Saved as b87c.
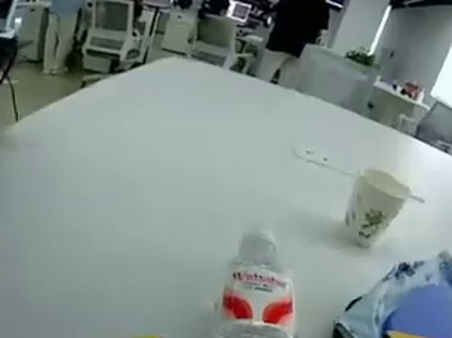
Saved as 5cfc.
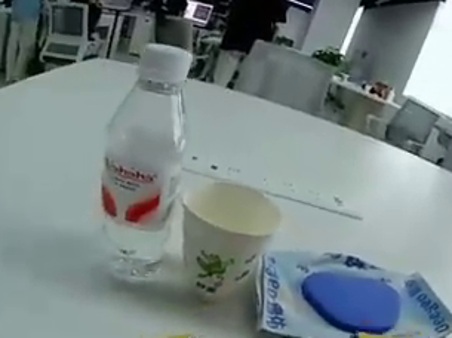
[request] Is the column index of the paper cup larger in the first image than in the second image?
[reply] yes
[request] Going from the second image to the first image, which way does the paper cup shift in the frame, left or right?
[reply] right
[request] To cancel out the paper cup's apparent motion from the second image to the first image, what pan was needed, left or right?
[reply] right
